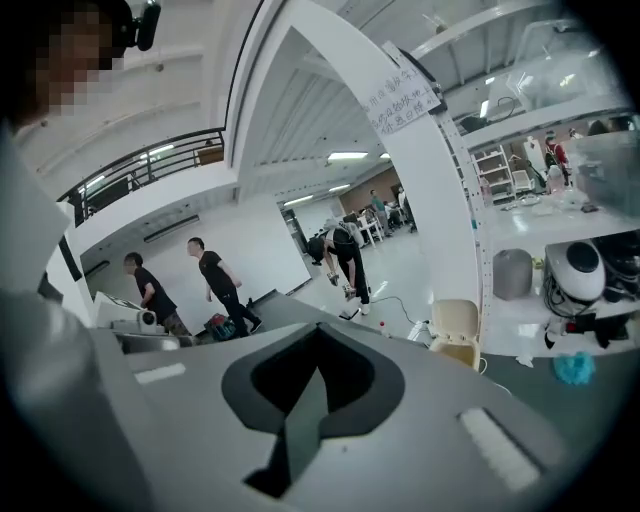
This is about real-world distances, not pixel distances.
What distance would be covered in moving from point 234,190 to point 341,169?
10.743 ft

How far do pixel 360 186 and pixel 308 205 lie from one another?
2.04 meters

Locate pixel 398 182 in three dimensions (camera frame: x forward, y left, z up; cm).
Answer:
(498.6, -295.9, 259.2)

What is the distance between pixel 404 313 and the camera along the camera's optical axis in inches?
68.06

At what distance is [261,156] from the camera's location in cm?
247.9

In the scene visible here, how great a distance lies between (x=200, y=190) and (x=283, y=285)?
3090mm

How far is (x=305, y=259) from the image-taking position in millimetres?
4842

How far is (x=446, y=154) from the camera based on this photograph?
387 mm

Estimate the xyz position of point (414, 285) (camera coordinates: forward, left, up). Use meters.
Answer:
(2.165, -1.529, -0.543)

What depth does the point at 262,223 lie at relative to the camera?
399.9cm

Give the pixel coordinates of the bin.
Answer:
[456,337]

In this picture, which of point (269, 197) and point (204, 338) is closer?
point (204, 338)

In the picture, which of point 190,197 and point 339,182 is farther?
point 339,182

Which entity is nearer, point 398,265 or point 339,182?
point 398,265

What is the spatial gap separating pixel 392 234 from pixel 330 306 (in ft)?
12.76

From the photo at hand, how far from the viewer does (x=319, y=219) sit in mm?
5233

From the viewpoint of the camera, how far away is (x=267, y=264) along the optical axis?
399.3 centimetres

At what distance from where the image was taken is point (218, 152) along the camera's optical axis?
2.36m
